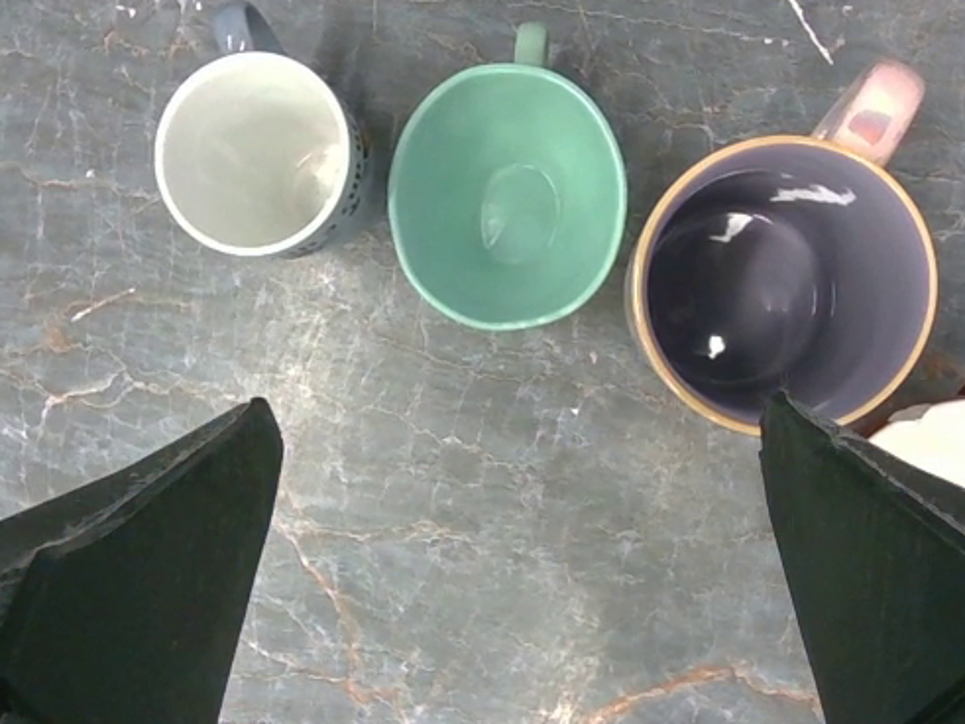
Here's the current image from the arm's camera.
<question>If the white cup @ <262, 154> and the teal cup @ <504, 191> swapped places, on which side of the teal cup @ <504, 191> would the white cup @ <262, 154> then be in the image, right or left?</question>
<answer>right</answer>
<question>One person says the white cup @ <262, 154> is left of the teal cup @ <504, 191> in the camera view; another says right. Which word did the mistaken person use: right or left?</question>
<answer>right</answer>
